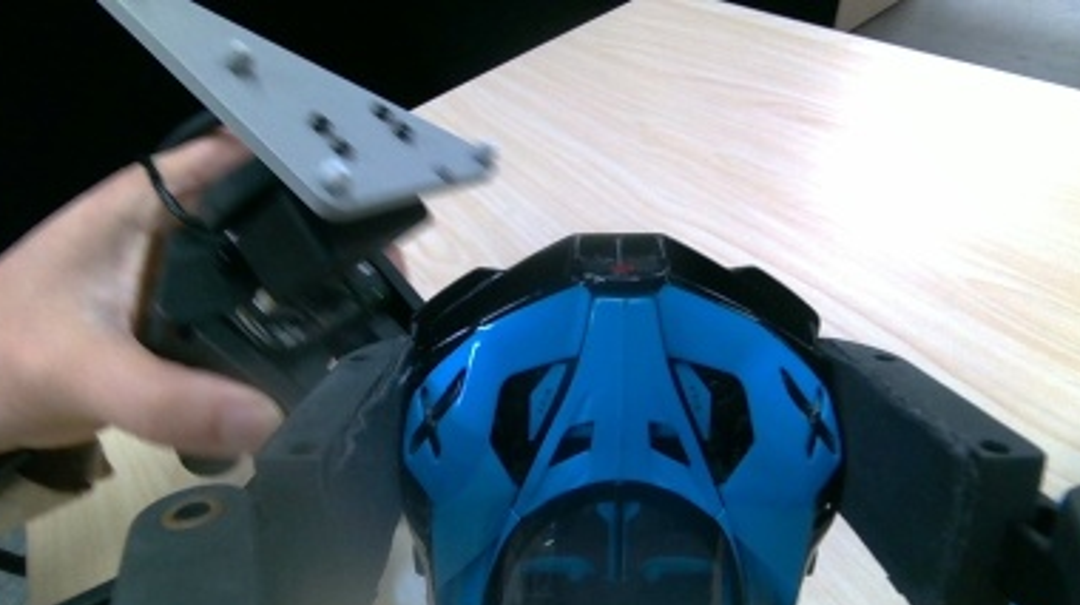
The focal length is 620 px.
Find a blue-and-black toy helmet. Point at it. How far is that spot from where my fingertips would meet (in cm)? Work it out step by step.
Where the fingertips would meet: at (607, 376), depth ≈ 11.2 cm
Blue-and-black toy helmet: at (621, 438), depth ≈ 7.4 cm
Ahead = object depth - fingertip depth = 7.4 - 11.2 = -3.8 cm
Right of the fingertips ≈ -0.1 cm
Down from the fingertips ≈ 0.5 cm
Total distance = sqrt(ahead^2 + right^2 + down^2) = sqrt((-3.8)^2 + (-0.1)^2 + 0.5^2) = 3.8 cm
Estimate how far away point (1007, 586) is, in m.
0.07
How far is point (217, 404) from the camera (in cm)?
14.8
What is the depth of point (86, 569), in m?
0.28
